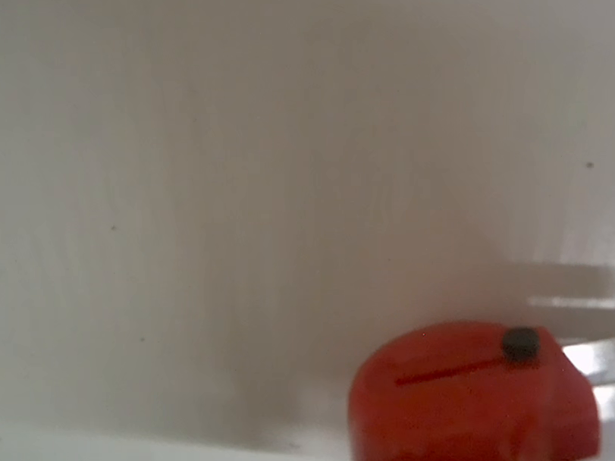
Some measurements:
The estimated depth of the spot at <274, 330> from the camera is 10.5 cm.
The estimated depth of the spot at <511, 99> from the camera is 7.6 cm.
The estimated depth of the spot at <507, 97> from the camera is 7.6 cm.
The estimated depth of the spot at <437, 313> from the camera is 9.4 cm.
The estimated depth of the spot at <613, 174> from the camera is 7.4 cm.
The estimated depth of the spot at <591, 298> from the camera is 8.3 cm.
